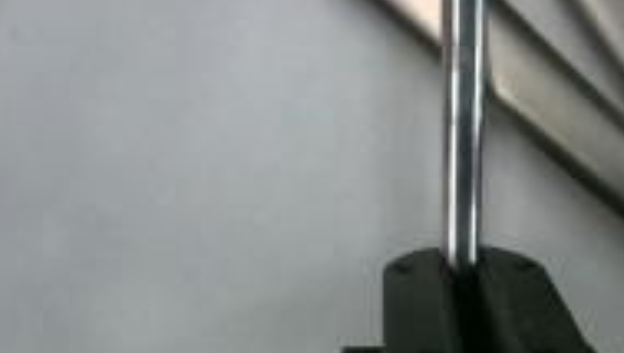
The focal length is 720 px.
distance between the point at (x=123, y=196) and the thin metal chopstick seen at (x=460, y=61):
55 millimetres
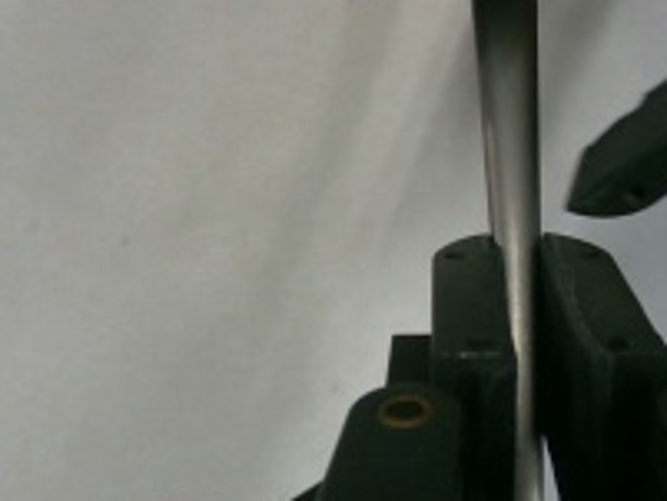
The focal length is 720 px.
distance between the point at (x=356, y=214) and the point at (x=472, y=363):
102 millimetres
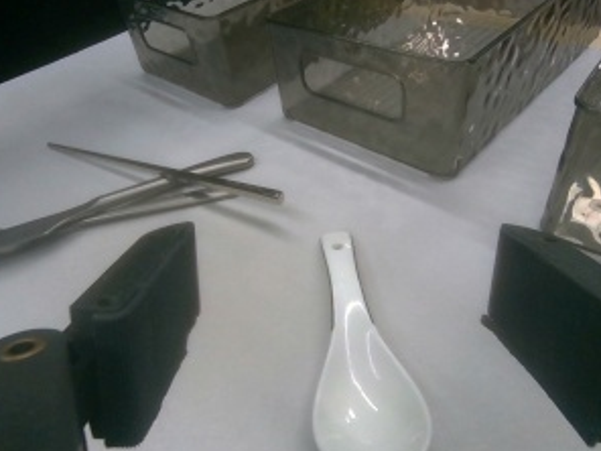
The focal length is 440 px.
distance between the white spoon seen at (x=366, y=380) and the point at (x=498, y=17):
399 millimetres
